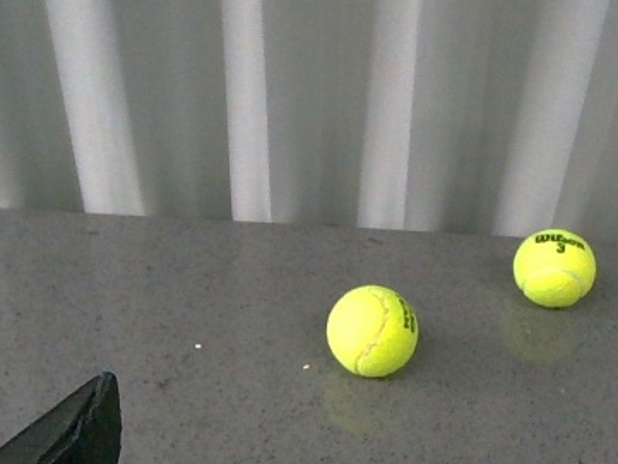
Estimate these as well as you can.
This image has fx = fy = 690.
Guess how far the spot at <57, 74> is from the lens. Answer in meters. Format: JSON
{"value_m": 0.66}
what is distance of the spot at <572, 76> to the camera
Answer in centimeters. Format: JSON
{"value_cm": 61}
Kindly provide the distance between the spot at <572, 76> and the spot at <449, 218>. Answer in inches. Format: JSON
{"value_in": 7}
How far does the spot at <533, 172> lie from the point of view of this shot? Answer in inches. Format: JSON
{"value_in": 26}
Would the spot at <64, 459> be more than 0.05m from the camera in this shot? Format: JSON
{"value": true}
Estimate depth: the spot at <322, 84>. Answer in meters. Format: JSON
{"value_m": 0.66}
